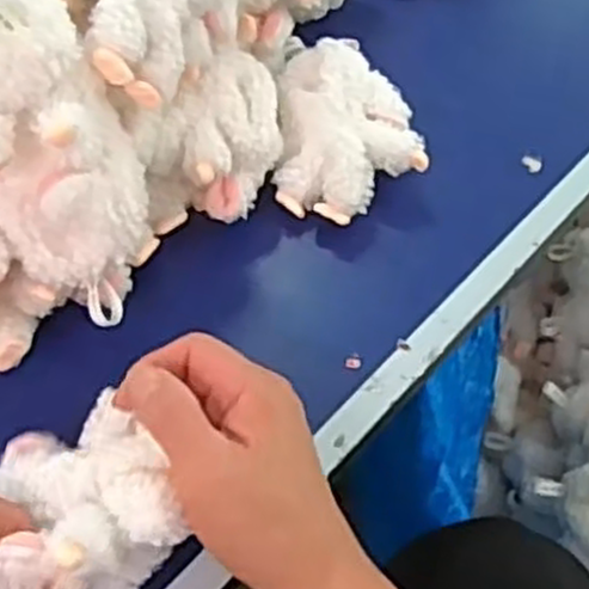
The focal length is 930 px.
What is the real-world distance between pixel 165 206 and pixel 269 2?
0.488 ft

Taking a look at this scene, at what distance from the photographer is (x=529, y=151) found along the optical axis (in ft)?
2.02

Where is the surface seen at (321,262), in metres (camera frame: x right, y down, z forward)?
(0.017, -0.020, 0.560)

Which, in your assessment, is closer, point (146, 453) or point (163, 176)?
point (146, 453)

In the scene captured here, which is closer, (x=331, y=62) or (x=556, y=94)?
(x=331, y=62)

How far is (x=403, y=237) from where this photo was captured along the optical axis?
1.868 feet

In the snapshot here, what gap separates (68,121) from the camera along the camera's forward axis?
43.0cm

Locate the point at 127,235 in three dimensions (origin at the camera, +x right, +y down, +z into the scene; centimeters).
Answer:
(-8.5, -3.0, 47.7)

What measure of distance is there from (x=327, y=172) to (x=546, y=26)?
0.934ft

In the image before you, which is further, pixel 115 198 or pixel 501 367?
pixel 501 367

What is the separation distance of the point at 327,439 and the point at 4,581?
167 mm

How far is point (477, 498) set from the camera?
905 mm

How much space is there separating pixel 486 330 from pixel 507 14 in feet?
1.06

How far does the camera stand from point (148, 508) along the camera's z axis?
399 mm

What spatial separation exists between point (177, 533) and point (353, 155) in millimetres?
256

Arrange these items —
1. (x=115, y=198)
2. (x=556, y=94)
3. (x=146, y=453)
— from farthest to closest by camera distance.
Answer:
(x=556, y=94) → (x=115, y=198) → (x=146, y=453)

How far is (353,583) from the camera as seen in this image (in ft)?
1.29

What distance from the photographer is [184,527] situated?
40.2 cm

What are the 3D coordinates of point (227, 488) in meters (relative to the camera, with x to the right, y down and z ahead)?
(-0.027, 0.078, 0.395)

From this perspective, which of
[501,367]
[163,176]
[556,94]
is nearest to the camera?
[163,176]

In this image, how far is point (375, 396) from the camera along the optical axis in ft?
1.65

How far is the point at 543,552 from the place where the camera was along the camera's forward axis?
537 millimetres

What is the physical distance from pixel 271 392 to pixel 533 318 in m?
0.63
